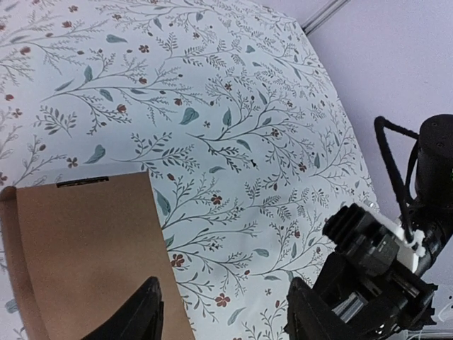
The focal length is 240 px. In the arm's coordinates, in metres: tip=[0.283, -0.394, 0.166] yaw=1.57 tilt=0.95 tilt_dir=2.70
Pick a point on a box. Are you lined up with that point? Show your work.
Box: pixel (85, 248)
Spot straight below the gripper: (149, 272)
Offset right in the picture ≈ -0.059 m
Offset up in the picture ≈ 0.015 m
Picture right, in the arm's axes = (cos(yaw), sin(yaw)) = (cos(1.57), sin(1.57)) = (0.001, 1.000)
Picture up, in the arm's axes = (-sin(yaw), cos(yaw)) = (-1.000, 0.001)
Move = offset right · picture right + offset up · picture up = -0.059 · (0.001, 1.000) + 0.015 · (-1.000, 0.001) = (-0.015, -0.059) m
Target = tip + move = (0.283, -0.394) + (-0.015, -0.059) = (0.268, -0.453) m
Length of the move = √((-0.015)² + (-0.059)²) = 0.061 m
Lined up (within 0.02 m)? 0.061 ≥ 0.02, so no
